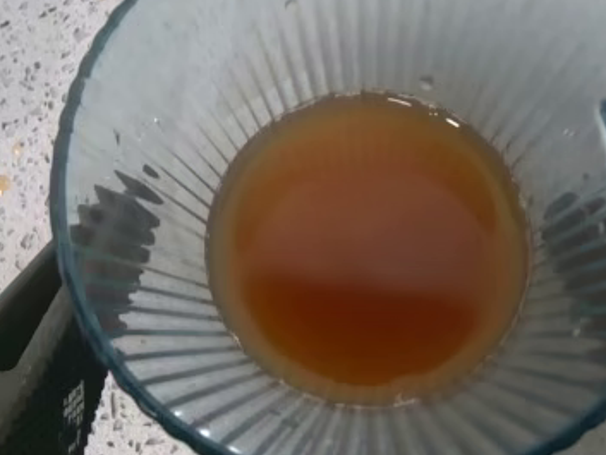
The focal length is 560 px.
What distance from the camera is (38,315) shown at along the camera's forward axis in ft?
0.290

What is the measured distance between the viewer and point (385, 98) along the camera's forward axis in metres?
0.123

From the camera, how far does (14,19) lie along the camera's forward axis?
21.6 centimetres

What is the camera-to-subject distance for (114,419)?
6.92 inches

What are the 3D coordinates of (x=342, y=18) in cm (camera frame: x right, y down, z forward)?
(0.8, -4.2, 11.1)

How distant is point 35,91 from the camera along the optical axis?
0.207 meters

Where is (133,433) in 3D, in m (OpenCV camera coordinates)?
(-0.053, 0.065, 0.174)

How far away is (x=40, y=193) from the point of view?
197 millimetres

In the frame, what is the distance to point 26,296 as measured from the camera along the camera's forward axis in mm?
89

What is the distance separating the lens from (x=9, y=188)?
0.199 meters

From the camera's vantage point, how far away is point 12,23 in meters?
0.216

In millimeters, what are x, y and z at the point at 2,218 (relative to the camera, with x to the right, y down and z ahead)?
(-107, -3, 196)
